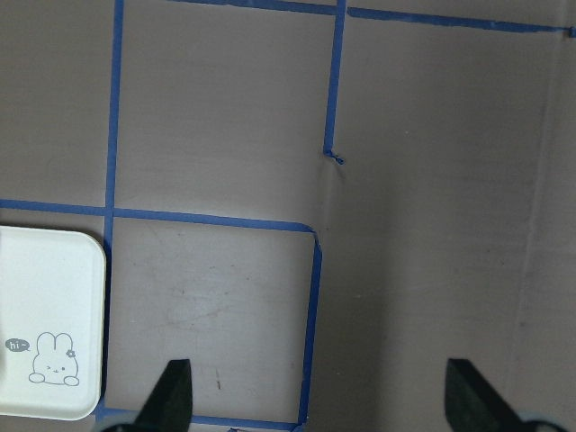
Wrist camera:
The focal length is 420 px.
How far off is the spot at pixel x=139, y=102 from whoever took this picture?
The depth is 18.2 in.
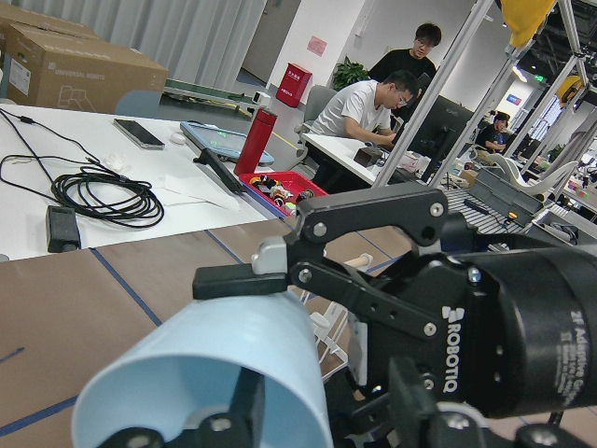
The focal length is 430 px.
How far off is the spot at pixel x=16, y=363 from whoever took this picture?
The depth is 18.5 in.
